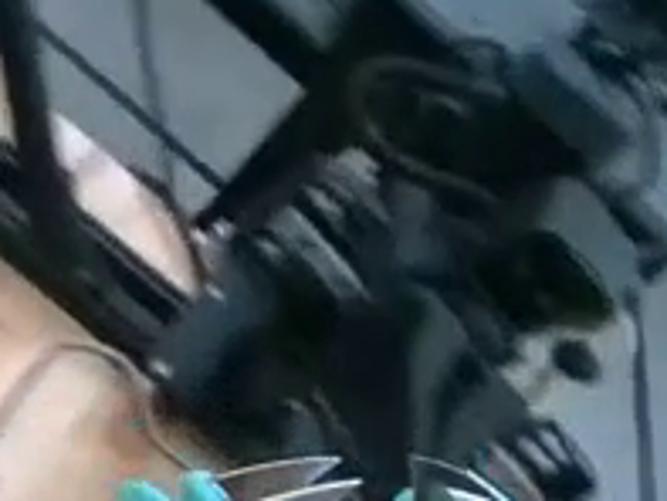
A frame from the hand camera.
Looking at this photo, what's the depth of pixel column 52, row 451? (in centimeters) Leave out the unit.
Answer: 54.2
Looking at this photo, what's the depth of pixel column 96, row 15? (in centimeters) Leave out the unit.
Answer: 305.1
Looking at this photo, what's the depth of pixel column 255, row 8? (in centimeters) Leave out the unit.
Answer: 109.9
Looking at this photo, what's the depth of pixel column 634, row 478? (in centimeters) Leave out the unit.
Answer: 337.4
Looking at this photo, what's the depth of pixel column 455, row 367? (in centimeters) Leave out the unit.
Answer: 43.5
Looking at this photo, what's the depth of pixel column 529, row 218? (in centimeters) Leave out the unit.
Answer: 43.9
